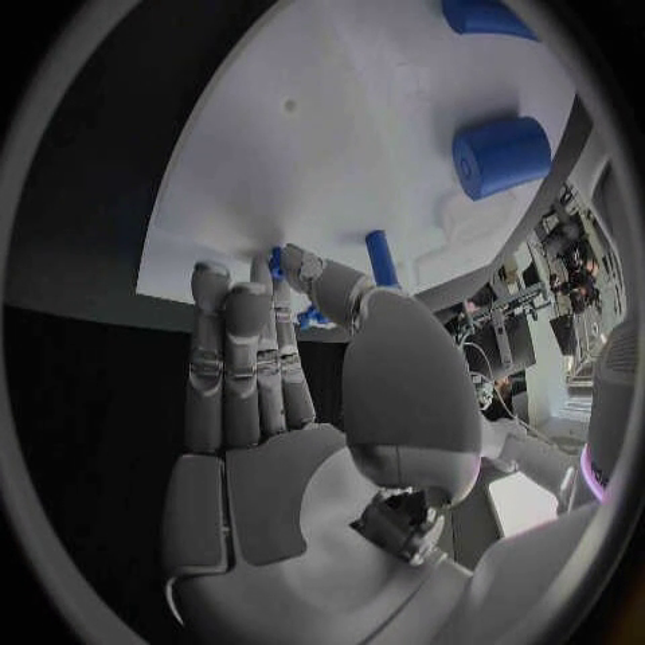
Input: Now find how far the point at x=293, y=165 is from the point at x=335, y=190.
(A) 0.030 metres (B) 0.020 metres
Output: A
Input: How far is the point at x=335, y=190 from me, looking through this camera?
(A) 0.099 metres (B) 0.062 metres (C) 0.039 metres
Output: A
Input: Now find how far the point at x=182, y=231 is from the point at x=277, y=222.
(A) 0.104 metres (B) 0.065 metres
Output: B
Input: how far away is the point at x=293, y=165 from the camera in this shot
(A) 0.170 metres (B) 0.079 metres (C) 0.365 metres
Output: B
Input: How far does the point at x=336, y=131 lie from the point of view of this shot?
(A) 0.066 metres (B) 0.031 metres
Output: A
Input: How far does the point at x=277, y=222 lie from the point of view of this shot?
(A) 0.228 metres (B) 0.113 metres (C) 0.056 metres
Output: B
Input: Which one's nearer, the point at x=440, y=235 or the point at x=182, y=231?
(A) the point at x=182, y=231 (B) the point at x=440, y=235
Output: A
